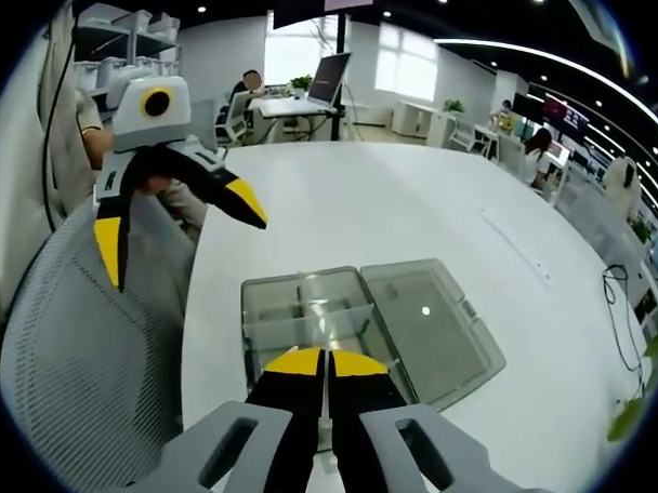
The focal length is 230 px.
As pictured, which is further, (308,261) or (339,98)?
(339,98)

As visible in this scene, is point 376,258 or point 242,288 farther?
point 376,258

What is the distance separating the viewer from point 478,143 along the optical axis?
2.58 meters

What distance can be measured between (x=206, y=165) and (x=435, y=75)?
572.5cm

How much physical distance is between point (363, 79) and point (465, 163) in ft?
13.83

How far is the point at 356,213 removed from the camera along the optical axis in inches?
15.53

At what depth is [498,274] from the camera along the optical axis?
0.979 ft

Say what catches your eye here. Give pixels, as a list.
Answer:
- clear divider [310,330]
- clear plastic box [253,349]
- grey mesh chair [87,360]

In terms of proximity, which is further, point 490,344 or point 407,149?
point 407,149

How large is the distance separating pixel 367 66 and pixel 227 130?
3.38m

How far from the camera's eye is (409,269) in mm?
258

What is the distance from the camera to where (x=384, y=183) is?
0.50m

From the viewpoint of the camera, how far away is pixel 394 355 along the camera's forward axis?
167 millimetres

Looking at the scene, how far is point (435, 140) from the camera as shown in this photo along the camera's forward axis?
317.4 cm

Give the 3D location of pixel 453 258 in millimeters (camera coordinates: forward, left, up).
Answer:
(321, -196, -19)

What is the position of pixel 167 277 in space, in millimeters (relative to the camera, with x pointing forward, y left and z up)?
(244, 212, -41)

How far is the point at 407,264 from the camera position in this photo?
0.848 ft

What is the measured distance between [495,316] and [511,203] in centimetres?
49.2
